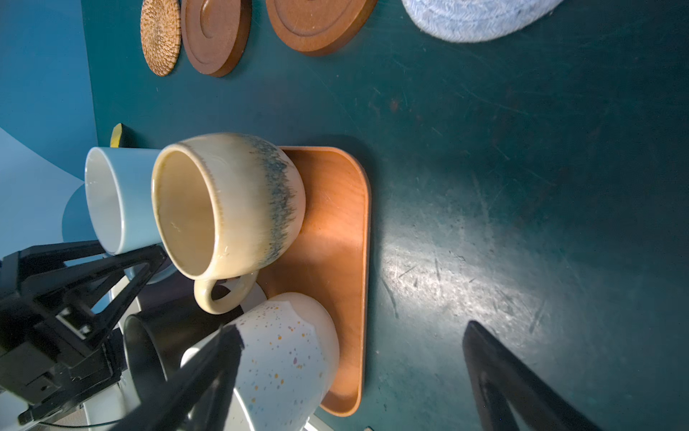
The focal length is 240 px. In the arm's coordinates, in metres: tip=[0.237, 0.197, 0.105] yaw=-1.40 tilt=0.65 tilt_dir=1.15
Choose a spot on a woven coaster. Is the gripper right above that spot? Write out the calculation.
Woven coaster: at (161, 33)
Going straight down, the gripper lands at: (414, 259)
Offset right in the picture: about -0.333 m
Offset up in the picture: about 0.223 m
Picture right, in the arm's axes = (cos(yaw), sin(yaw)) = (cos(-1.40), sin(-1.40)) = (0.170, -0.985)
Picture up, in the arm's axes = (-sin(yaw), cos(yaw)) = (0.985, 0.170)
Move = offset right * picture right + offset up * picture up = -0.333 * (0.170, -0.985) + 0.223 * (0.985, 0.170) = (0.163, 0.366) m
Goal = tip + move = (0.237, 0.197) + (0.163, 0.366) = (0.400, 0.563) m
Distance to move = sqrt(0.163^2 + 0.366^2) = 0.401 m
Lined up (within 0.02 m)? 0.401 >= 0.02, so no
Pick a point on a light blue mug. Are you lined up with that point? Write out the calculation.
Light blue mug: at (118, 171)
Going straight down, the gripper lands at: (414, 259)
Offset right in the picture: about -0.188 m
Offset up in the picture: about 0.059 m
Picture right, in the arm's axes = (cos(yaw), sin(yaw)) = (cos(-1.40), sin(-1.40)) = (0.170, -0.985)
Picture up, in the arm's axes = (-sin(yaw), cos(yaw)) = (0.985, 0.170)
Move = offset right * picture right + offset up * picture up = -0.188 * (0.170, -0.985) + 0.059 * (0.985, 0.170) = (0.026, 0.195) m
Goal = tip + move = (0.237, 0.197) + (0.026, 0.195) = (0.263, 0.392) m
Distance to move = sqrt(0.026^2 + 0.195^2) = 0.197 m
Lined up (within 0.02 m)? 0.197 >= 0.02, so no
